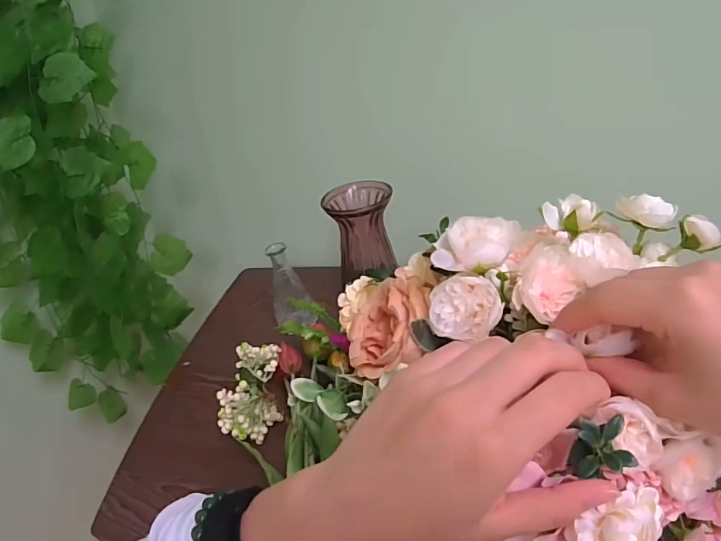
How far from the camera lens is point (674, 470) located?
0.542 feet

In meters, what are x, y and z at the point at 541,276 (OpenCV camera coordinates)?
(0.091, 0.002, 0.229)

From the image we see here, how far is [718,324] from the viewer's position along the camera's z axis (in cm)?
13.5

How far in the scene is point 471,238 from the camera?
23.8cm

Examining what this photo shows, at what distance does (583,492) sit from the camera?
0.493ft

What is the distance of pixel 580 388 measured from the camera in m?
0.16

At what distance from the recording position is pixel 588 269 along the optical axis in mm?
224

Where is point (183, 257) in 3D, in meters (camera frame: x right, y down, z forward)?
(-0.303, -0.033, 0.771)

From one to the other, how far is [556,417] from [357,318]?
15.5 centimetres

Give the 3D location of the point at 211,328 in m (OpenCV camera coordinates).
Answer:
(-0.275, 0.093, 0.833)

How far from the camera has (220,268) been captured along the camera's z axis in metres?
0.97

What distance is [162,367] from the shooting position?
801mm

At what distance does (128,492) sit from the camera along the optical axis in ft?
1.81
